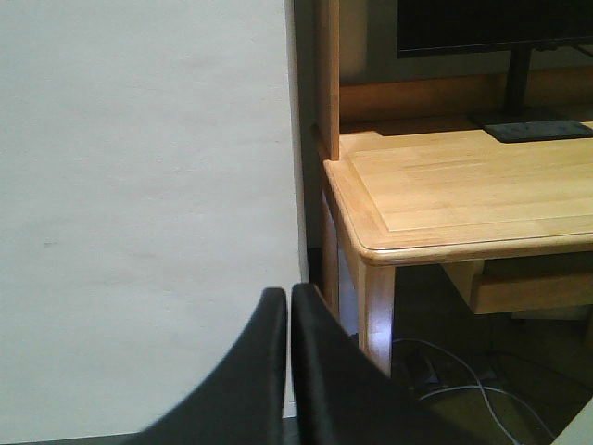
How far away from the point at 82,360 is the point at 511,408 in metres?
1.047

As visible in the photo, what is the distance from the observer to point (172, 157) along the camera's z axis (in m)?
0.778

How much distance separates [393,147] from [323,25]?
24.6cm

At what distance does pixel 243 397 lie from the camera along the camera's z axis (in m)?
0.070

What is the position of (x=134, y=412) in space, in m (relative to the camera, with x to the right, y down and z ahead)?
(-0.341, 0.466, 1.034)

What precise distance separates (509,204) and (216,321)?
1.945ft

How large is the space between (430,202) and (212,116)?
369mm

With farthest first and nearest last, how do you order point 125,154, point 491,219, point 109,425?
1. point 109,425
2. point 125,154
3. point 491,219

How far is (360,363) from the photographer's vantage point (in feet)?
0.267

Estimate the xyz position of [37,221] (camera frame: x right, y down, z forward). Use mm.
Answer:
(-442, 31, 816)

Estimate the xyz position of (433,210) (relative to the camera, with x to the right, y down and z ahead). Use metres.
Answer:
(0.193, 0.010, 0.612)

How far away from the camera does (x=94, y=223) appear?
0.824m

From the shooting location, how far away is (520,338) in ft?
4.600

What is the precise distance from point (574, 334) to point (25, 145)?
153.2 cm

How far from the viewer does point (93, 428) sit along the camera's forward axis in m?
1.045

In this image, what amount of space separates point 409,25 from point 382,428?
2.657 feet

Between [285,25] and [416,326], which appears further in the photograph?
[416,326]

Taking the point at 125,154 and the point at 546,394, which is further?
the point at 546,394

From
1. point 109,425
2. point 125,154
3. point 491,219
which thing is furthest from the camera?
point 109,425

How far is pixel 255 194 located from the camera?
816mm

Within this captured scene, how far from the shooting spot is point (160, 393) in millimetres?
1013

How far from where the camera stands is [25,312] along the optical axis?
90.1 cm

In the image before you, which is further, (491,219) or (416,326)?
(416,326)
